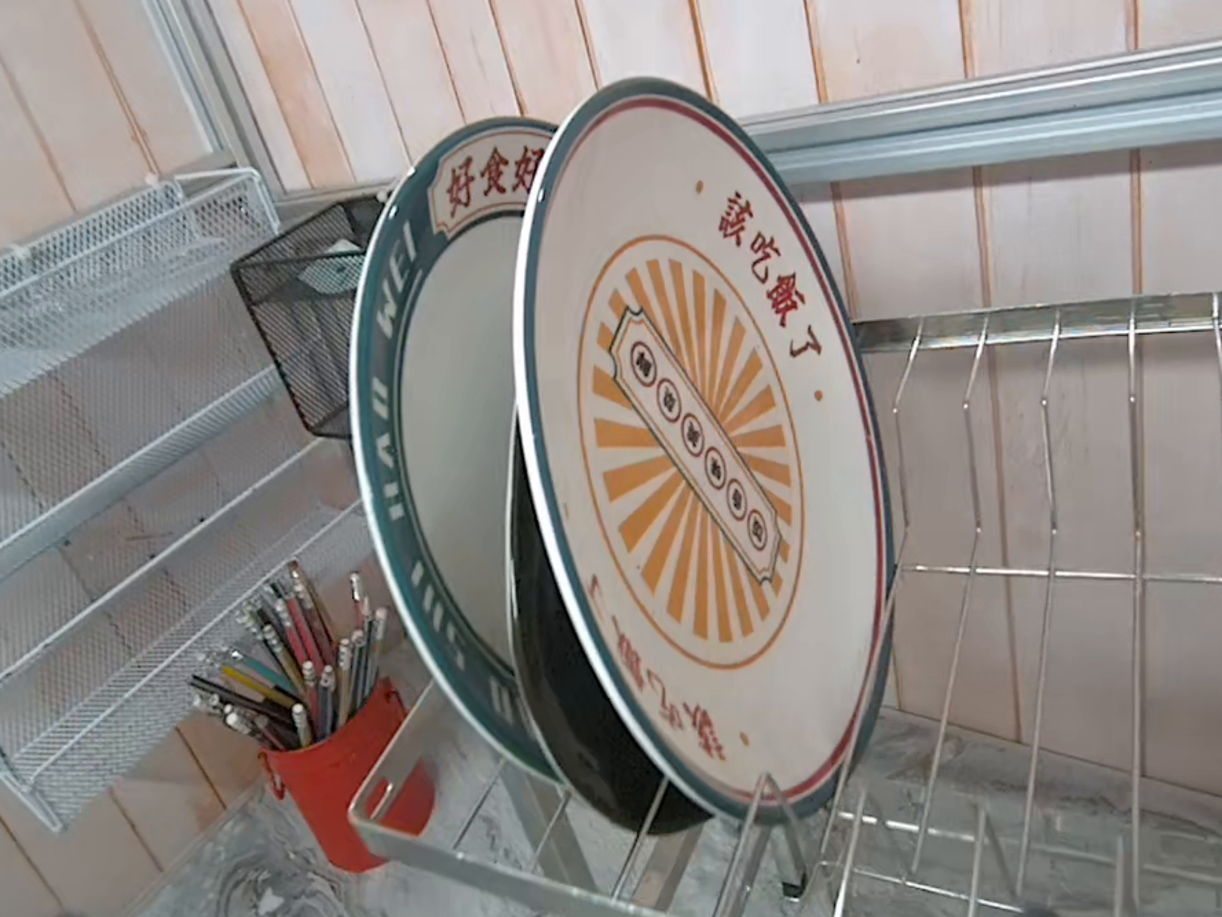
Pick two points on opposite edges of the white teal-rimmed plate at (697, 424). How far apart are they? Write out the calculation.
Real size ≈ 19.0 cm
Edges: (629, 82), (773, 804)
Apparent size = √((773 - 629)² + (804 - 82)²) = 736 px
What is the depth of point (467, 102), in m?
0.64
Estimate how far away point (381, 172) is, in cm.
72.0
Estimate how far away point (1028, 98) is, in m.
0.40
